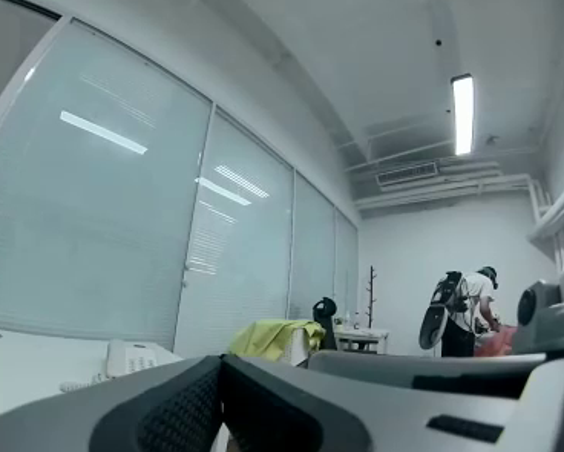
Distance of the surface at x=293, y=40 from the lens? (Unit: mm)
Approximately 2056 mm
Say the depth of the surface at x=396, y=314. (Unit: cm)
Approximately 341.0 cm
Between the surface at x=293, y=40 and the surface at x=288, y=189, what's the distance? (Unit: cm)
Approximately 152.8 cm
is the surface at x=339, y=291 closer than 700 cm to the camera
Yes
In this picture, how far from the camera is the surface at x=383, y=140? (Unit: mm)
Approximately 3360 mm
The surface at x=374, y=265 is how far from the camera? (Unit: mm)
Approximately 3830 mm
